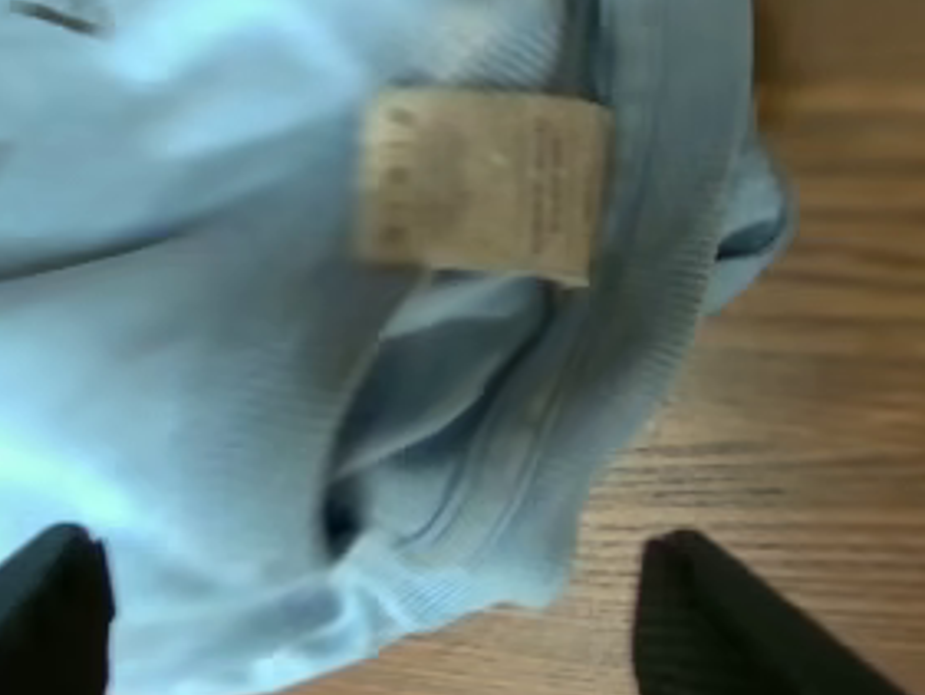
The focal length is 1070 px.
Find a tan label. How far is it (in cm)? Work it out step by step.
Position in the image: (478, 189)
Edge pixels: (361, 167), (603, 194)
Size in the image = √((603 - 361)² + (194 - 167)²) = 244 px
True size ≈ 3.6 cm
Depth = focal length × true size / size in the image = 1070 × 3.6 / 244 = 15.8 cm
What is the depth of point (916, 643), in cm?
21.6
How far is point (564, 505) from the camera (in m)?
0.17
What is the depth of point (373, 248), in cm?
15.6
